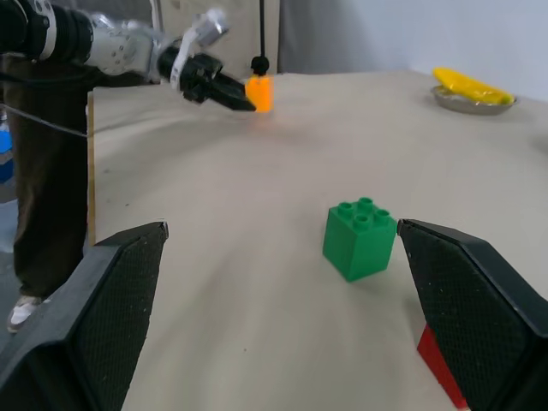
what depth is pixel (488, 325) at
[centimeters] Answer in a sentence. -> The camera sees pixel (488, 325) at a depth of 6.5 centimeters.
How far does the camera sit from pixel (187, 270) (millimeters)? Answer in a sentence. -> Pixel (187, 270) sits 222 millimeters from the camera.
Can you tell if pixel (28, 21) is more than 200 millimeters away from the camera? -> Yep.
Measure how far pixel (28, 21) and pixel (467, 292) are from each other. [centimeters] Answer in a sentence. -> Pixel (28, 21) and pixel (467, 292) sit about 43.4 centimeters from each other.
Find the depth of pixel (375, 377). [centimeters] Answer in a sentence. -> From the viewpoint of this photo, pixel (375, 377) is 16.0 centimeters away.
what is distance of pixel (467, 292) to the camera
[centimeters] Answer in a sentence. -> From the viewpoint of this photo, pixel (467, 292) is 7.0 centimeters away.
